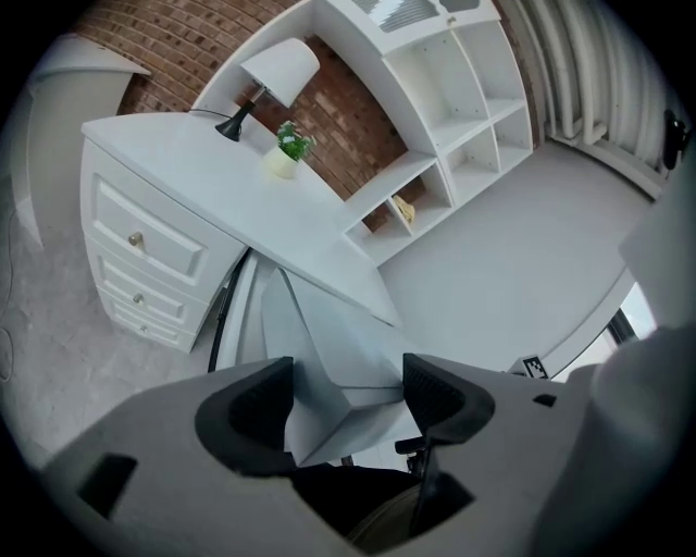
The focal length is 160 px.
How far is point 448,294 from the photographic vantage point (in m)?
0.864

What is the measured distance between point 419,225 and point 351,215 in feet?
1.156

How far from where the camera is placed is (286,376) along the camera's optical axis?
2.89 inches

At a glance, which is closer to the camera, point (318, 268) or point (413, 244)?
point (318, 268)

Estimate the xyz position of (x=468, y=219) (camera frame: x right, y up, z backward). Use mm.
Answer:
(829, 404, -948)

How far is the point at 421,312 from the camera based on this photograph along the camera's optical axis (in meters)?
0.929

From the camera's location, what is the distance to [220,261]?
0.256 meters

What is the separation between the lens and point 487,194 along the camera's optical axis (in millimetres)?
896

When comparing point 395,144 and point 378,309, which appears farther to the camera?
point 395,144

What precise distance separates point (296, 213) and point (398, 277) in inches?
34.55

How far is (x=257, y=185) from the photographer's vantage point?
36.0 cm

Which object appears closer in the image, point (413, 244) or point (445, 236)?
point (445, 236)

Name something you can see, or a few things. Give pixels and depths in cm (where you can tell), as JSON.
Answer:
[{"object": "small potted plant", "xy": [287, 147], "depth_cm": 43.8}, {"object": "white table", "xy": [206, 173]}, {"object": "shaded lamp", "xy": [277, 69]}]

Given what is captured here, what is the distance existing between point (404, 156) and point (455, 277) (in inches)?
28.46

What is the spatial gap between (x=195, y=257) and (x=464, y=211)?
141.2 cm

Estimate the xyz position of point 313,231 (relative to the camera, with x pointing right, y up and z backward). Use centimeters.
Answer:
(-10.2, 14.0, -47.8)

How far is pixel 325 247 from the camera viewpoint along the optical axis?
480 mm

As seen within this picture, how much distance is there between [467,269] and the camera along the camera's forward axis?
84.5 centimetres
